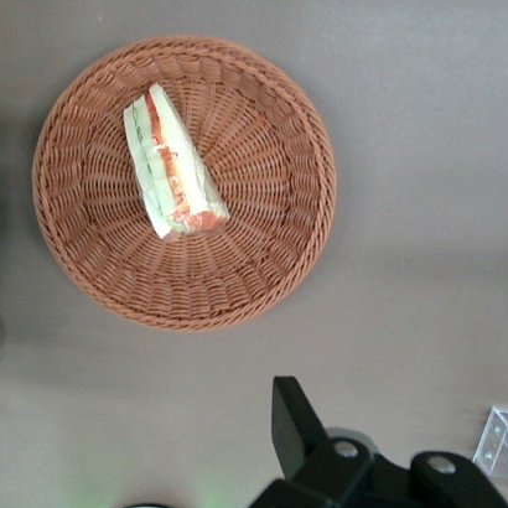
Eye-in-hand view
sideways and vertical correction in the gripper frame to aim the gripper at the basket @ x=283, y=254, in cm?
Go 10.2 cm right and 3.8 cm down.
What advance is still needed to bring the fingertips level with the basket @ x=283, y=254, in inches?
The basket @ x=283, y=254 is 13.3 in ahead.
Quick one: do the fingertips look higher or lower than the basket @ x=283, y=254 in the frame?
The fingertips are lower in the frame.
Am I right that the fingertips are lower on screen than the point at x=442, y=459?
No.
